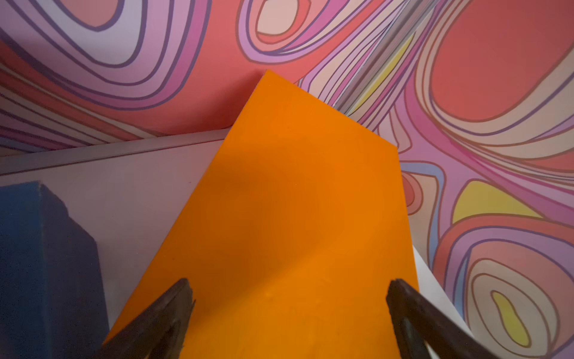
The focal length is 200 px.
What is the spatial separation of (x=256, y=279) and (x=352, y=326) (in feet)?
0.302

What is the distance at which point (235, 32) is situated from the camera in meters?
0.262

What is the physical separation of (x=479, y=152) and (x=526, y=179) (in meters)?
0.068

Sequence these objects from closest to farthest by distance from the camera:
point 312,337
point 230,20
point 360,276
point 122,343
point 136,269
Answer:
point 122,343, point 312,337, point 360,276, point 136,269, point 230,20

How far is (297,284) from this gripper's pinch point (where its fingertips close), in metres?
0.083

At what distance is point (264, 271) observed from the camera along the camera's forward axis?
16.4 cm

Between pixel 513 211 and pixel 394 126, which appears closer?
pixel 513 211

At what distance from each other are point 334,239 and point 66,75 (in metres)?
0.322

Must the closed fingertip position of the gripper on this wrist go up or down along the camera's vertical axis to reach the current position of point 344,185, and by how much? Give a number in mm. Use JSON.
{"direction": "up", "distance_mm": 39}

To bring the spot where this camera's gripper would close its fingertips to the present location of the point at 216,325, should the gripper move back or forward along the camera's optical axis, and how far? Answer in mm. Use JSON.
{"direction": "forward", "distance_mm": 41}

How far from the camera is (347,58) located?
0.413m

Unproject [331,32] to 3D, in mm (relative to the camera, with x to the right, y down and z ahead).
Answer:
(74, -227, 339)

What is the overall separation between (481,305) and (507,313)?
3.5cm

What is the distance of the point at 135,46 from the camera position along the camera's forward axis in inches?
8.69

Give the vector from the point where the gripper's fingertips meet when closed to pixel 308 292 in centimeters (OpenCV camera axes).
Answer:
(1.8, 4.2, 7.6)

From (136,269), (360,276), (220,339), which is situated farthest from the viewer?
(136,269)

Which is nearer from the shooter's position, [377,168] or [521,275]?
[377,168]

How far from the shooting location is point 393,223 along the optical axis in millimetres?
252

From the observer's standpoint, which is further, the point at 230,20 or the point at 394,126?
the point at 394,126

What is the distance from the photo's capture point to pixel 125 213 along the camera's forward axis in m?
0.241

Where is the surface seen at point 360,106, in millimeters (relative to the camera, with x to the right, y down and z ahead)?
(184, -166, 512)

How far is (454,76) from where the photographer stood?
1.159 ft

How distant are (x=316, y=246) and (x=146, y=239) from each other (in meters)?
0.198

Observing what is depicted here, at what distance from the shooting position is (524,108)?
0.297 m

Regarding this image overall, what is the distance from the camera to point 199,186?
0.176m

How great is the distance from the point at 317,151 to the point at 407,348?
19.9cm

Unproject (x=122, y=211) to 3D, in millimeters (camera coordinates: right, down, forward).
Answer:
(-198, 40, 240)
